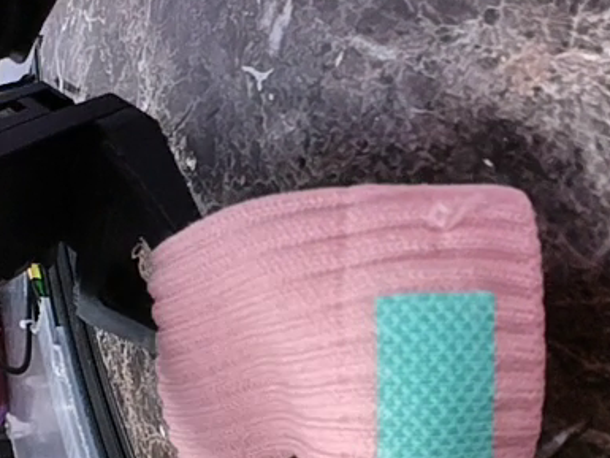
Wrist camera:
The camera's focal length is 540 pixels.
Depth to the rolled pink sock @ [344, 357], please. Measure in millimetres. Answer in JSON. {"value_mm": 63}
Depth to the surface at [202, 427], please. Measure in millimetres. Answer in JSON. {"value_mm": 88}
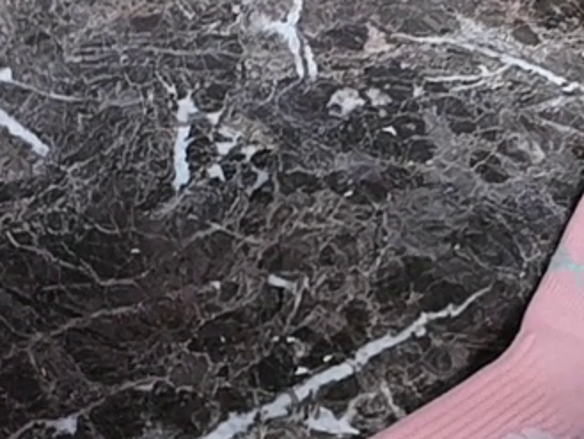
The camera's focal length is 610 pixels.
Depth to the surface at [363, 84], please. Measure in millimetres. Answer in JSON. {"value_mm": 259}
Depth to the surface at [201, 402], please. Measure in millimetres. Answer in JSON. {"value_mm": 210}
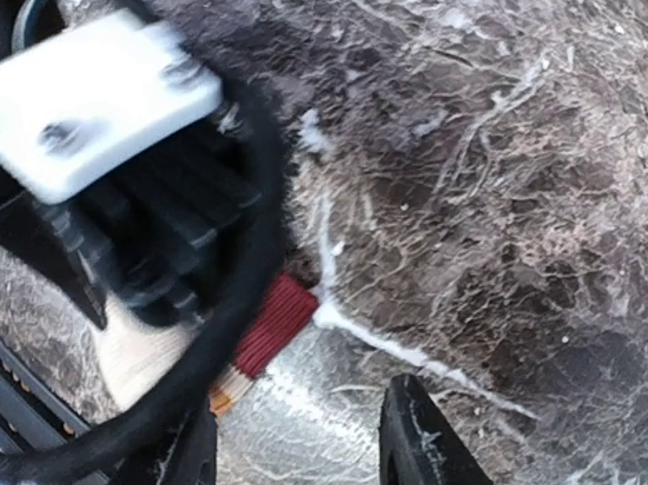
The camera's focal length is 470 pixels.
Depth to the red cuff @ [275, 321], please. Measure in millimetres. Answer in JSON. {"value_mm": 174}
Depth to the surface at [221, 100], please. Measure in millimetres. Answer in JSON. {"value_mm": 82}
